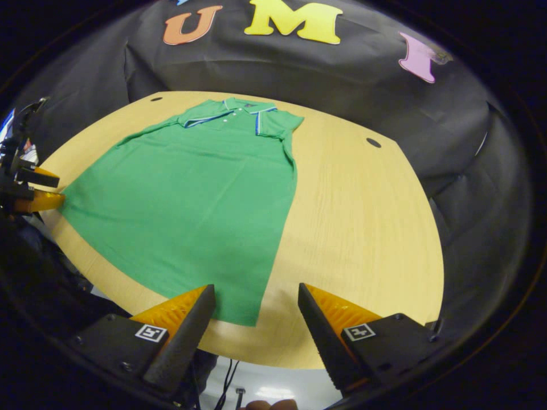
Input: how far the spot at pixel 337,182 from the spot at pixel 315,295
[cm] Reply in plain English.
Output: The straight-line distance between the spot at pixel 337,182 and the spot at pixel 315,295 is 23.0 cm.
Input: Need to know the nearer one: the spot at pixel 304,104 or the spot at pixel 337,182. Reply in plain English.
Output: Looking at the spot at pixel 304,104 and the spot at pixel 337,182, the camera sits closer to the spot at pixel 337,182.
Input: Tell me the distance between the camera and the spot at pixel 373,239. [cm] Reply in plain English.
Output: The spot at pixel 373,239 sits 23.3 cm from the camera.
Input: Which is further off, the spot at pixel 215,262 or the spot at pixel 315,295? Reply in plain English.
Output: Of the spot at pixel 215,262 and the spot at pixel 315,295, the one with the larger depth is the spot at pixel 215,262.
